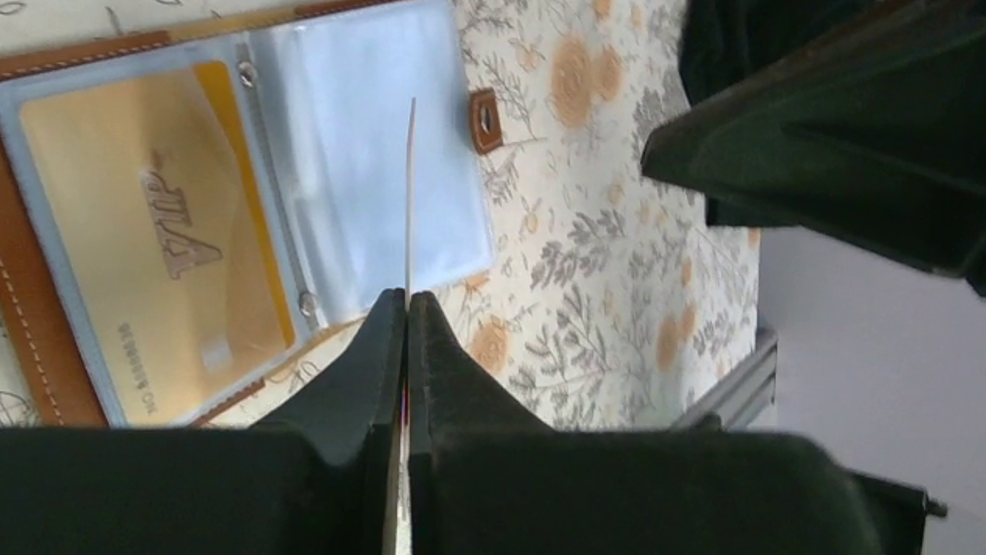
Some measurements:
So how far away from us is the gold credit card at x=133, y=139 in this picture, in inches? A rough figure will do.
Approximately 6 inches.

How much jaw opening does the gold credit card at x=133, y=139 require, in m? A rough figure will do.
Best guess: 0.05 meters.

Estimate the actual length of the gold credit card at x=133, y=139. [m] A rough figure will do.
My estimate is 0.08 meters.

